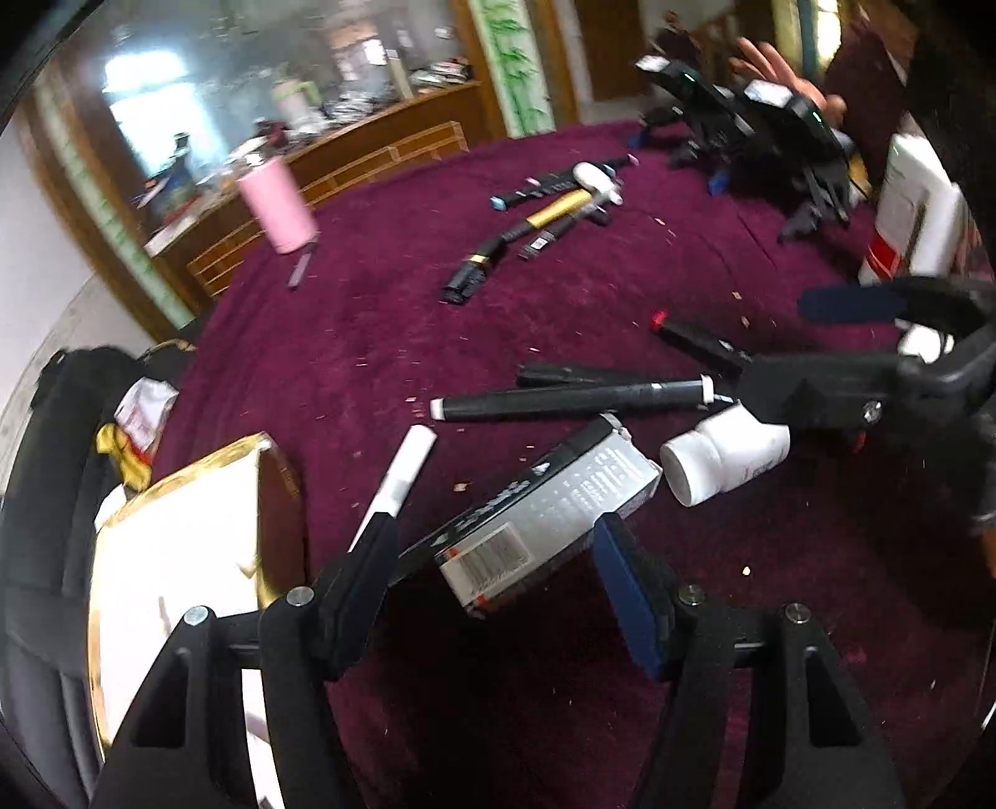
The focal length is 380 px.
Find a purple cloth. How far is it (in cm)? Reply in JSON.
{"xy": [527, 706], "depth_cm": 12.6}
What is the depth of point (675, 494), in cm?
15.9
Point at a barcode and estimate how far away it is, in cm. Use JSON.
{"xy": [492, 560], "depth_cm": 14.0}
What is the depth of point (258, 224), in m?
0.889
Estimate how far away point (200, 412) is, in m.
0.291
